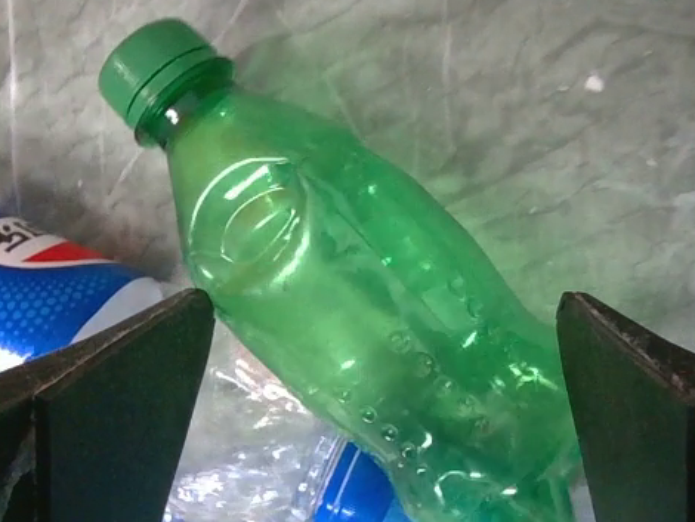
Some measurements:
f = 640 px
Tip to tip, the green bottle near (364, 299) measures about 158 mm.
Taking its longest dimension, the green cap near (164, 49) measures about 27 mm.
The green cap near (164, 49) and the green bottle near (364, 299) are 78 mm apart.
The green bottle near (364, 299) is roughly 55 mm across.
The estimated depth of the green bottle near (364, 299) from the camera is 143 mm.
